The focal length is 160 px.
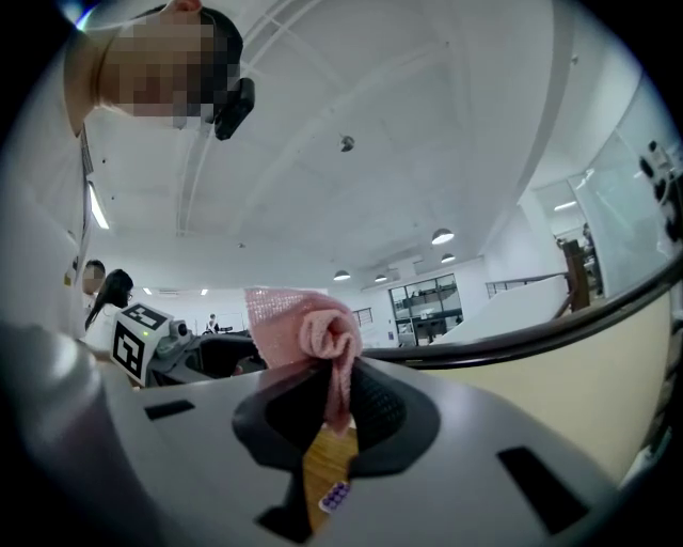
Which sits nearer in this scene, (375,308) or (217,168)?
(217,168)

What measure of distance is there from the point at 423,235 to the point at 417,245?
1.958 feet

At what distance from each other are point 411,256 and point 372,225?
2693 mm

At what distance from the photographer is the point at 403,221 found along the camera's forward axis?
410.5cm

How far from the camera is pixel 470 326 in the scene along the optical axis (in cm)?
140.6

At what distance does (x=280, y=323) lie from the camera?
0.10 meters

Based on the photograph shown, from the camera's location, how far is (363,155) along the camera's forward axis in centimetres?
232.0

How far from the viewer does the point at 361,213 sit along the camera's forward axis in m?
3.71

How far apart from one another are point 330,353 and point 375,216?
13.560 feet

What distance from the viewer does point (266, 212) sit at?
319.4cm

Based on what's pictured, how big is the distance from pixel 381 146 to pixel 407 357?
2.96m

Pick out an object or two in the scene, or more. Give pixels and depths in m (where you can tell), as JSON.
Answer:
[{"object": "calculator", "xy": [336, 495]}, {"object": "pink cloth", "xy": [311, 343], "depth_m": 0.095}]

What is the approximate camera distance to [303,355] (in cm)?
10.0

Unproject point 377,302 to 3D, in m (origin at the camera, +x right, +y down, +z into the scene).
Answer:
(1.381, 1.090, 6.365)

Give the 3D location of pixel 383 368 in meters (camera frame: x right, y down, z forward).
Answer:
(0.024, 0.054, 0.085)

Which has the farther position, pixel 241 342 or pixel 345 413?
pixel 241 342

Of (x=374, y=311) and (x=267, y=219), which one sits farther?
(x=374, y=311)

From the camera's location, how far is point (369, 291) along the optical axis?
21.031 feet
